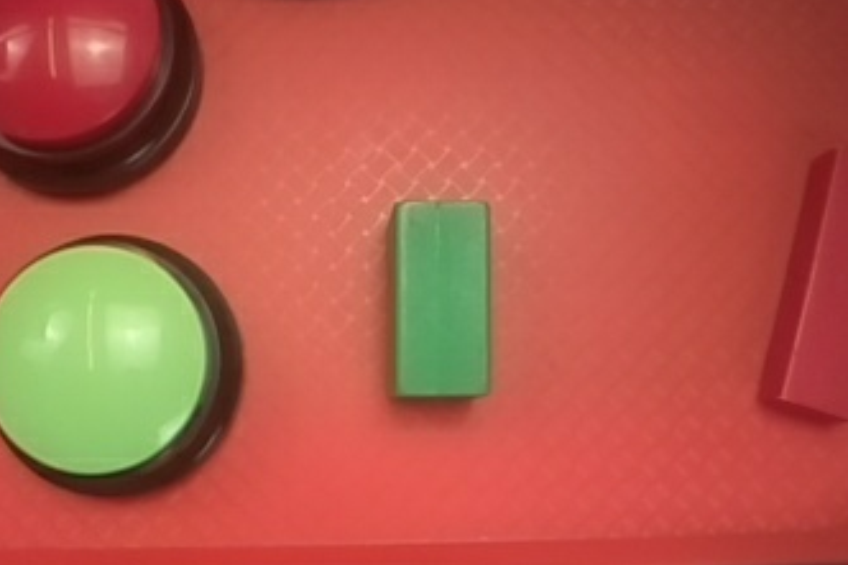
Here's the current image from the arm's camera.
Input: Taking error as where the robot ended minus where it should be, in image x increasing rightward: if it should be at the dark teal-green arch block at (x=443, y=297) but ended at the red bar block at (x=833, y=282), is the error negative or positive? Return JSON.
Output: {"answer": "positive"}
Input: Asked to hand over the right-hand one of the two as seen in the picture, which would you give, the dark teal-green arch block at (x=443, y=297) or the red bar block at (x=833, y=282)? Return JSON.
Output: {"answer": "the red bar block"}
Input: Once the photo is flipped top to bottom, which side of the frame holds the red button at (x=67, y=47), left or right? Return JSON.
Output: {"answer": "left"}
Input: Pushing it toward the image centre, which direction does the red tray at (x=665, y=433) go: right or left? Return JSON.
Output: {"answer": "left"}
Input: Which side of the red button at (x=67, y=47) do I nudge, right or left, so it ends up farther from the middle of the image? Return JSON.
Output: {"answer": "right"}
